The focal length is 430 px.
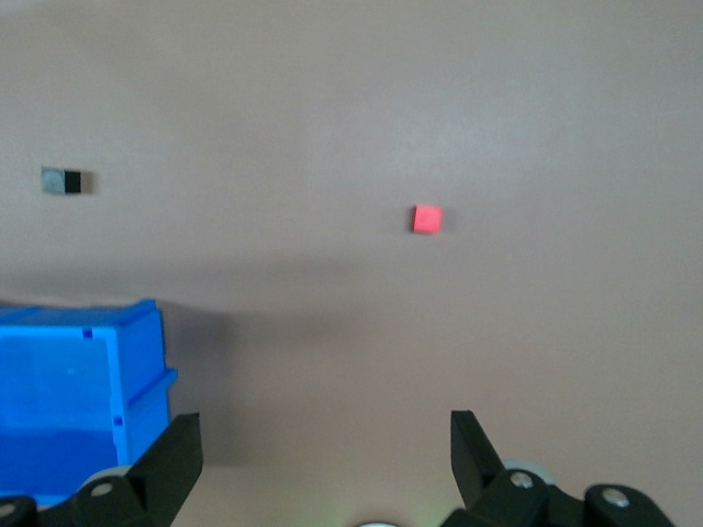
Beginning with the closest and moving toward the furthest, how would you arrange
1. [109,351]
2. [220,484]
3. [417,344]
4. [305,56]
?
[109,351] < [305,56] < [417,344] < [220,484]

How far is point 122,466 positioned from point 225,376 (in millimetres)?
185

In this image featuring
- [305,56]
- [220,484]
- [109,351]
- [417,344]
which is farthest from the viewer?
[220,484]

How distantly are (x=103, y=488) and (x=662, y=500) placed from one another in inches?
33.42

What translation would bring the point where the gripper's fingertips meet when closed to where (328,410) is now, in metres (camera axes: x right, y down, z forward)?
(-0.029, 0.171, 0.512)

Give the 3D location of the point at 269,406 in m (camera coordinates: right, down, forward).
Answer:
(-0.136, 0.228, 0.682)

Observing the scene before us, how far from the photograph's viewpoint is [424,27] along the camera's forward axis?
57.6 centimetres

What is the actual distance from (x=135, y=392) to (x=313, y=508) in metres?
0.354

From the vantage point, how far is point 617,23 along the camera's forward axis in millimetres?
560

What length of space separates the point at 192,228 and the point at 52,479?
0.399 metres

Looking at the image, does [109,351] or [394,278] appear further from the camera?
[394,278]

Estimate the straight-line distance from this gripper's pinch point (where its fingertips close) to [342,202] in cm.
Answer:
48.2

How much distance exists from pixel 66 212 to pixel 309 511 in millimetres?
619

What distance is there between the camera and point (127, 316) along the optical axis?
22.80 inches

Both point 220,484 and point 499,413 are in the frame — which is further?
point 220,484

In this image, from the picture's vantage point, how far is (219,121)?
24.13 inches

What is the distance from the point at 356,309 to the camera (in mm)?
647

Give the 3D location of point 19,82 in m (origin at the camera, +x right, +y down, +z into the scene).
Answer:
(-0.493, -0.268, 0.620)

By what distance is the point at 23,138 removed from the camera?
2.078 ft

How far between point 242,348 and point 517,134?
1.700 feet

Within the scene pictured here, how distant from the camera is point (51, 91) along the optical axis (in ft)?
2.034

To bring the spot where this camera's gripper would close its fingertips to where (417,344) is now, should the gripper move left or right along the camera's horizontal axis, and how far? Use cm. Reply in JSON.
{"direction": "right", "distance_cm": 10.8}

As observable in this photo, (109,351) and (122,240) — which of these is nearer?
(109,351)

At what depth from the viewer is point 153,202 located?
2.094 feet

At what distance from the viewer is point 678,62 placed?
1.849 feet

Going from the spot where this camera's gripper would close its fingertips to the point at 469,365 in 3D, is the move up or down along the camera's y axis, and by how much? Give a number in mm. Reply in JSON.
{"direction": "down", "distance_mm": 93}

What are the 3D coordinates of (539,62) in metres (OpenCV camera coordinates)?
(0.253, -0.277, 0.574)
